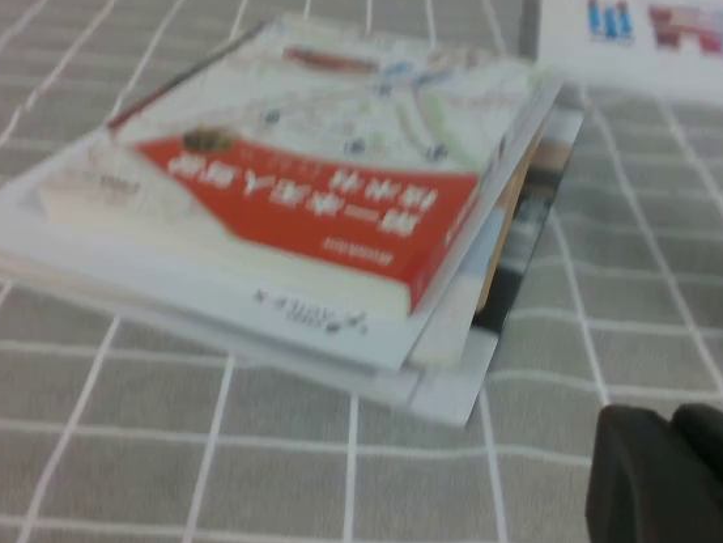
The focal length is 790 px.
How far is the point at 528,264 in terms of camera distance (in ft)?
1.198

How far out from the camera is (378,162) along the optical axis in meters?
0.373

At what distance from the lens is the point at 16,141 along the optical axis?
429mm

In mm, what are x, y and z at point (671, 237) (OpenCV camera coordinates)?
(153, -17, 396)

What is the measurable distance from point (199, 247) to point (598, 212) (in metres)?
0.207

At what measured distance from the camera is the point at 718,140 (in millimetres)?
486

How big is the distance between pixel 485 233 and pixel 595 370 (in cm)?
8.0

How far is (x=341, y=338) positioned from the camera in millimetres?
296

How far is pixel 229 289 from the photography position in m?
0.316

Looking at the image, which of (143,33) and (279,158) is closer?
(279,158)

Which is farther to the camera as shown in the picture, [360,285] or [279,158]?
[279,158]

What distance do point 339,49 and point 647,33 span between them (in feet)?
0.830

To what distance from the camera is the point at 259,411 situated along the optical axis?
11.13 inches

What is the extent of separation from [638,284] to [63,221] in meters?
0.255

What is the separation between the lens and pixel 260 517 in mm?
248

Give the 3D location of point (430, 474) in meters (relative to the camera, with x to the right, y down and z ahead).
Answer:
(0.023, 0.068, 0.265)

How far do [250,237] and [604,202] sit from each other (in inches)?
7.78

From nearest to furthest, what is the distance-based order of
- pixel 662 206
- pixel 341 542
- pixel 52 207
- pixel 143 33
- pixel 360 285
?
pixel 341 542 < pixel 360 285 < pixel 52 207 < pixel 662 206 < pixel 143 33

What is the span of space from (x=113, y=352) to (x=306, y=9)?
39.8 cm

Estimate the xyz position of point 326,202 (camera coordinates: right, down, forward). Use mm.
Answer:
(-15, -30, 344)

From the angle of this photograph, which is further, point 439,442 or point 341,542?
point 439,442

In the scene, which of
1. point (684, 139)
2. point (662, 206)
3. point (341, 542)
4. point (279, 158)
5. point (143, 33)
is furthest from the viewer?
point (143, 33)

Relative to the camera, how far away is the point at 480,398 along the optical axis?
294 millimetres
